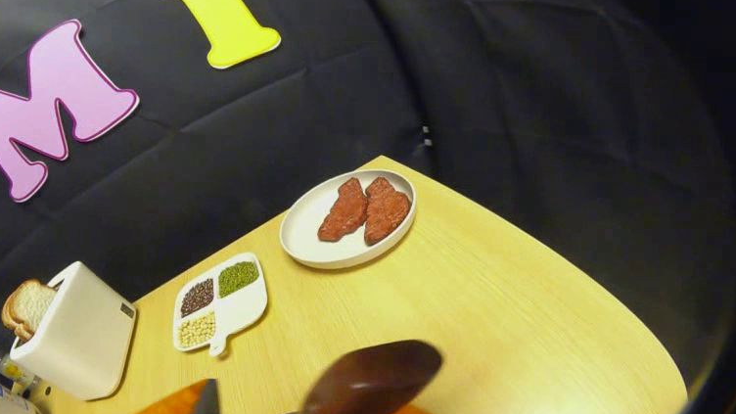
Checking: how far is point (492, 58) from my camera right now?
Options: 58.1 cm | 26.9 cm | 12.4 cm

58.1 cm

Where along the depth axis is point (124, 359), counting from the camera?
Options: 31.9 cm | 60.8 cm

31.9 cm

How far is point (482, 247) from me, looking through this camera?
Options: 19.6 cm | 55.1 cm | 32.8 cm | 92.3 cm

32.8 cm

depth of point (114, 139) relative to point (368, 338), how much more
Options: 8.0 cm | 15.3 cm

15.3 cm

